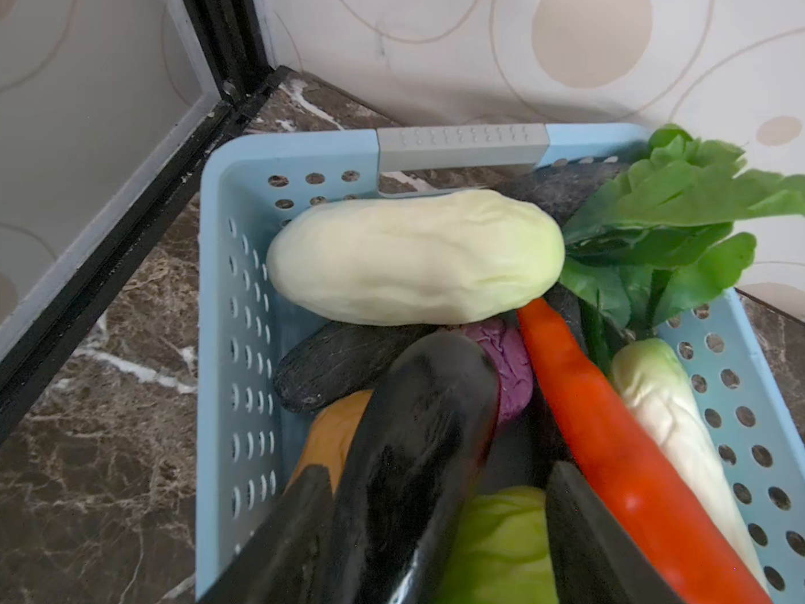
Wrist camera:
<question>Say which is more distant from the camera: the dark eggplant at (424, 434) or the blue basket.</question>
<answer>the blue basket</answer>
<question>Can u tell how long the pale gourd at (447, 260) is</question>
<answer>around 12.1 centimetres</answer>
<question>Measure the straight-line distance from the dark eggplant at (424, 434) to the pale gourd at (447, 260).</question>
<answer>around 5.7 centimetres</answer>
